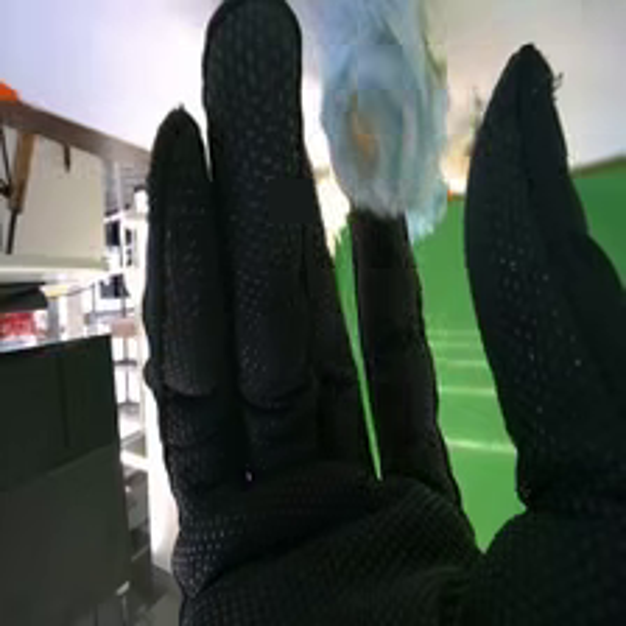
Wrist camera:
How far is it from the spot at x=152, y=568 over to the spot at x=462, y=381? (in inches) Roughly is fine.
About 148 inches apart.
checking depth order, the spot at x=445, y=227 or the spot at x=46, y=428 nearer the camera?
Going with the spot at x=46, y=428.
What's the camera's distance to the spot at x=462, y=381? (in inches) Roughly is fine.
43 inches from the camera.
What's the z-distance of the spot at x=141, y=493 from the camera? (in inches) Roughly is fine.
Depth: 161 inches.
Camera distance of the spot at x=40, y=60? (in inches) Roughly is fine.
I'd say 5 inches.
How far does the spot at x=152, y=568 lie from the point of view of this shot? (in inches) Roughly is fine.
The spot at x=152, y=568 sits about 140 inches away.
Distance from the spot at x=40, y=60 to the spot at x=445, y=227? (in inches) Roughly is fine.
It comes to 46 inches.
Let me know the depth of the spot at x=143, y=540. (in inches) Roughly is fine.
Roughly 152 inches.
